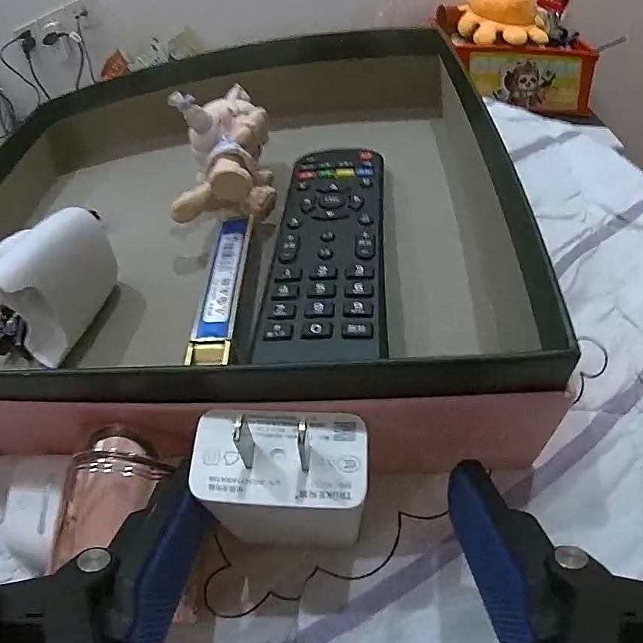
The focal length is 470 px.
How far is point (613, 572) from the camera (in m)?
0.11
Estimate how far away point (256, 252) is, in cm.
18.9
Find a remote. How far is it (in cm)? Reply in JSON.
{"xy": [330, 257], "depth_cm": 17.2}
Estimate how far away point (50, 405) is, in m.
0.12
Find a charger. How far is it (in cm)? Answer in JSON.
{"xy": [279, 489], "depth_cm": 9.8}
